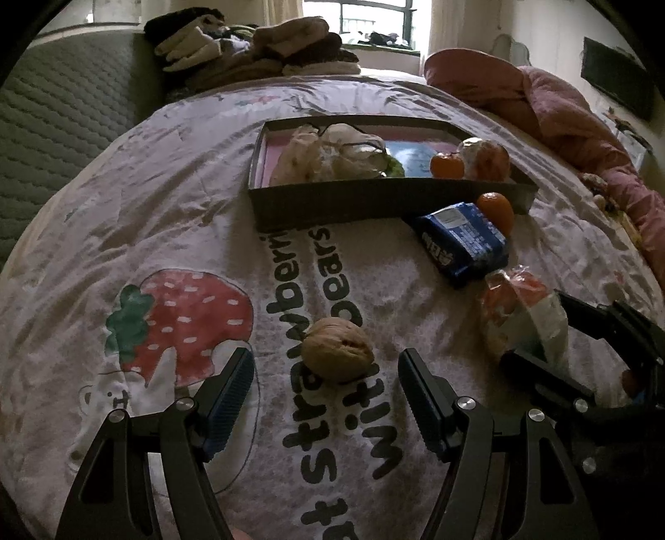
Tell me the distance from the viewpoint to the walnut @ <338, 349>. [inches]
~4.4 inches
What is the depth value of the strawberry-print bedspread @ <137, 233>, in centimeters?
~20.1 centimeters
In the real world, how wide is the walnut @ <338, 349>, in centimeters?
~3.5 centimeters
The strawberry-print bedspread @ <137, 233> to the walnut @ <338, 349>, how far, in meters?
~0.228 meters
